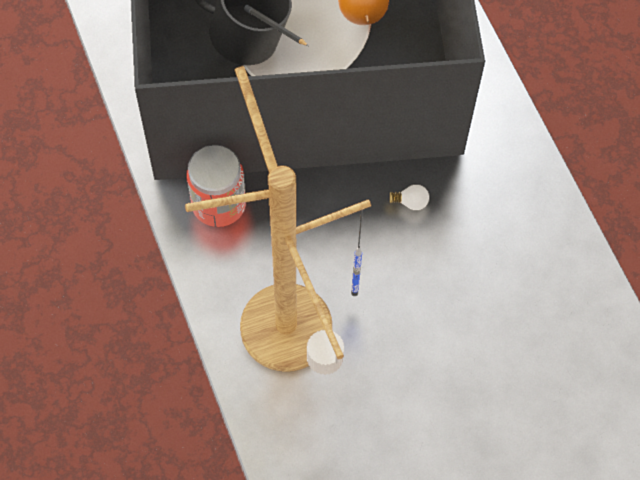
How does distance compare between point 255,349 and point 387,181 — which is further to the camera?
point 387,181

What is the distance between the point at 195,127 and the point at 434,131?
29.8cm

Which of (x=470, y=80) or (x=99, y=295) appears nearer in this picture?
(x=470, y=80)

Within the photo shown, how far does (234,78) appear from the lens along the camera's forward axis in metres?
1.498

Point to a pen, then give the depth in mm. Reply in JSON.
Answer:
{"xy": [356, 272], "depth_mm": 1515}

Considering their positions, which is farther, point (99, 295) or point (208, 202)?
point (99, 295)

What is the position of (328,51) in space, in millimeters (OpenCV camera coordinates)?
(11, -243, 1707)

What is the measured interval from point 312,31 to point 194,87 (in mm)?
279

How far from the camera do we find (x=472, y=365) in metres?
1.588

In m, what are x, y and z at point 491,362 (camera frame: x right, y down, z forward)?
(0.206, 0.147, 1.590)

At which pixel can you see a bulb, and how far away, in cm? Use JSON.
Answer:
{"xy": [411, 197], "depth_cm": 165.1}

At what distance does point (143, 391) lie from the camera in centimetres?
237.1

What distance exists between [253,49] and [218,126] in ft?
0.433

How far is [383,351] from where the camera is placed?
159.4 centimetres

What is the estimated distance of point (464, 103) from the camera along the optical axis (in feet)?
5.223

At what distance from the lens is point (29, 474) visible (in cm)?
230.4

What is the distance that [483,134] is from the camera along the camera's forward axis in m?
1.724

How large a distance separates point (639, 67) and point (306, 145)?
1245 mm

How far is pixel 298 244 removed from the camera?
1.653m
